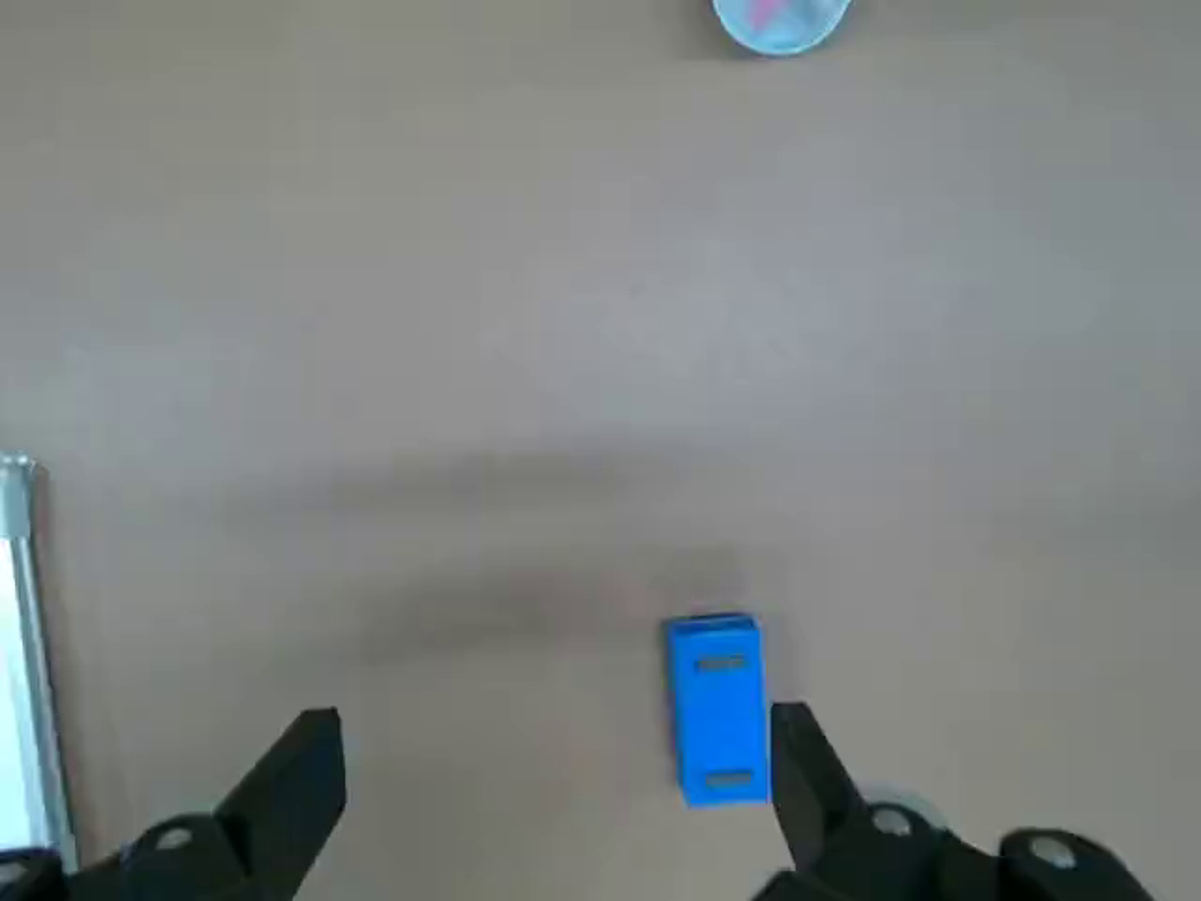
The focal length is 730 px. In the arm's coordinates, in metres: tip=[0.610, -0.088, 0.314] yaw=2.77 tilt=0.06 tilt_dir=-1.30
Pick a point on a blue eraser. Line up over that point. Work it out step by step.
Blue eraser: pixel (715, 652)
Going straight down, the gripper lands at: (609, 508)
Gap right in the image ≈ 0.063 m
Gap up in the image ≈ -0.082 m
Image right, in the arm's axes = (cos(yaw), sin(yaw)) = (cos(2.77), sin(2.77)) = (-0.932, 0.363)
Image up, in the arm's axes = (-sin(yaw), cos(yaw)) = (-0.363, -0.932)
Move = gap right · image right + gap up · image up = 0.063 · (-0.932, 0.363) + (-0.082) · (-0.363, -0.932) = (-0.029, 0.099) m
Goal = tip + move = (0.610, -0.088) + (-0.029, 0.099) = (0.581, 0.011) m
Length of the move = √((-0.029)² + 0.099²) = 0.103 m
Lined up to begin with (within 0.02 m)? 0.103 ≥ 0.02, so no
